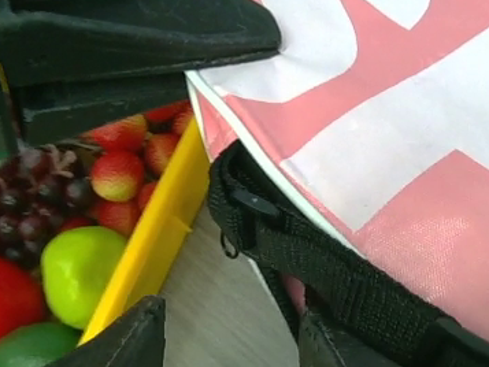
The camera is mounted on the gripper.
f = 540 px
How far is the bag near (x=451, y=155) beyond where the jaws currently end, along the gripper axis? -> About 2.9 cm, forward only.
Compute the distance between the fingertips and the strap near (x=259, y=222). -> Distance is 2.8 cm.
do i go right to grab the bag? True or false? -> true
